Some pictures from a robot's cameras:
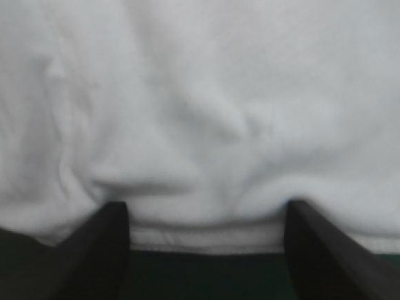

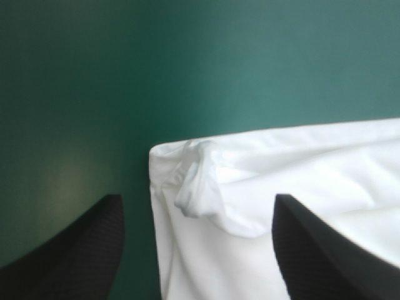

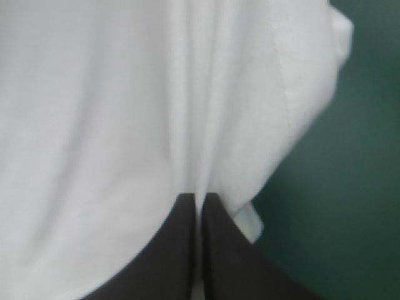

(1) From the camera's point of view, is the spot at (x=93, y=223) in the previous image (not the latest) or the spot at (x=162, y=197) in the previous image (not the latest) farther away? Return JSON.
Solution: {"value": "spot at (x=162, y=197) in the previous image (not the latest)"}
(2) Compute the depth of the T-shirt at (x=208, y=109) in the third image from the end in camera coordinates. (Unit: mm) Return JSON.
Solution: {"value_mm": 111}
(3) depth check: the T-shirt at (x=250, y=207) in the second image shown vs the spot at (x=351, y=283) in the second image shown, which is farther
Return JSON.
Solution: {"value": "T-shirt at (x=250, y=207) in the second image shown"}
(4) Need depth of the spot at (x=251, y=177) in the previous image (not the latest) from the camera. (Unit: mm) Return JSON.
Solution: {"value_mm": 240}
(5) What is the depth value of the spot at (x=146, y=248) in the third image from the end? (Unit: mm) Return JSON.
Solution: {"value_mm": 126}
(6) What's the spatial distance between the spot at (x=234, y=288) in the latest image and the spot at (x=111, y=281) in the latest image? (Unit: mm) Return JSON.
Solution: {"value_mm": 25}
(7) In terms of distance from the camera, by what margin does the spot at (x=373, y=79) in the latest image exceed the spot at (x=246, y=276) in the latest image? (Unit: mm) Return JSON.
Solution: {"value_mm": 157}
